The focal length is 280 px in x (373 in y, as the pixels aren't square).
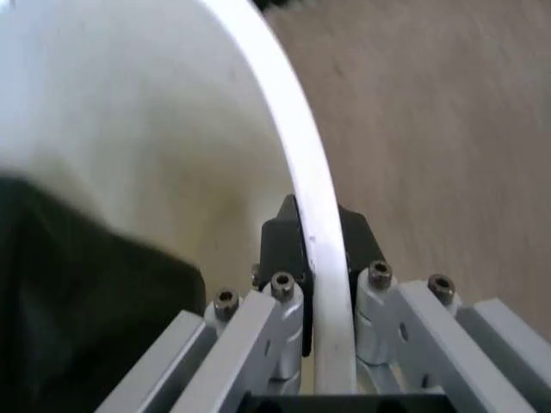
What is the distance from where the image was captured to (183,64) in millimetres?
155

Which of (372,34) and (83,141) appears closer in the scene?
(83,141)

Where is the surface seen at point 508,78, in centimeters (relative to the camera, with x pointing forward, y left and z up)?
(36.0, -31.0, 12.7)

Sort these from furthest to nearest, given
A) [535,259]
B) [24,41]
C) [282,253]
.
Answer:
1. [535,259]
2. [24,41]
3. [282,253]

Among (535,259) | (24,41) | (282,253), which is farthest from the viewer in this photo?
(535,259)

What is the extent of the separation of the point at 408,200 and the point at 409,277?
0.261 ft

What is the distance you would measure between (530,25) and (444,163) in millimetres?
166

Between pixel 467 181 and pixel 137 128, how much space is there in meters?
0.394

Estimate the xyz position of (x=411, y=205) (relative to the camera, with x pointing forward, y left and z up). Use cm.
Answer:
(38.8, -19.7, 0.4)

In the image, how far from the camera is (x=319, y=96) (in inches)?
17.00

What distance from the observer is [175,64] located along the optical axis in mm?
157

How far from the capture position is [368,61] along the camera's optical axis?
1.352ft

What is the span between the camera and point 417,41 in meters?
0.393

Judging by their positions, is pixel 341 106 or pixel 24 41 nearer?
pixel 24 41

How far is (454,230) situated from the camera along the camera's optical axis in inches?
14.54

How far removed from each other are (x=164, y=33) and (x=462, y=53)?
1.319 feet

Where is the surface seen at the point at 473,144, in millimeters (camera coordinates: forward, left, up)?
(367, -269, 64)

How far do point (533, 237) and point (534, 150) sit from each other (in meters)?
0.083

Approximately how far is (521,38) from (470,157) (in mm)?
132

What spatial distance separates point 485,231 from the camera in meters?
0.356

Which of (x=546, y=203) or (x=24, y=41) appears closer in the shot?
(x=24, y=41)

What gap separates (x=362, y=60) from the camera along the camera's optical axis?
41.5 centimetres

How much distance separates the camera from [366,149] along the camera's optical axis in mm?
410
